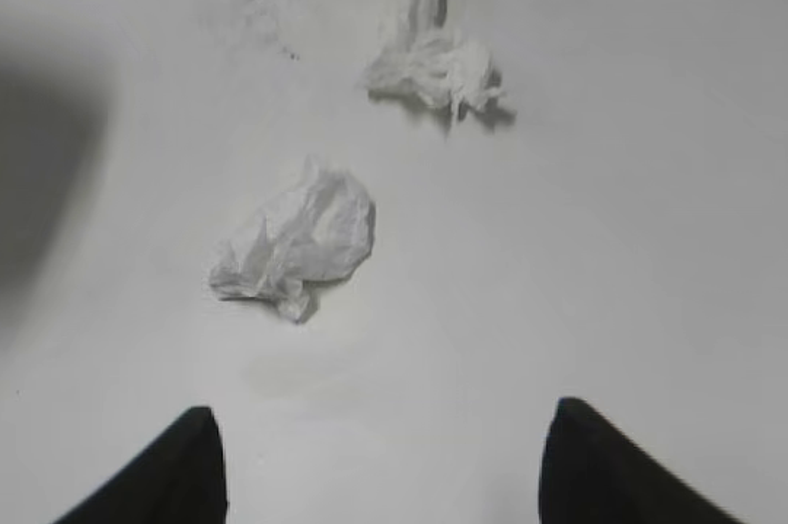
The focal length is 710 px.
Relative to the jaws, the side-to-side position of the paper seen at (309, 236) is 3 cm to the left.
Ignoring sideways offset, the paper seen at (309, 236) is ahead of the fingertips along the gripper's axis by 17 cm.
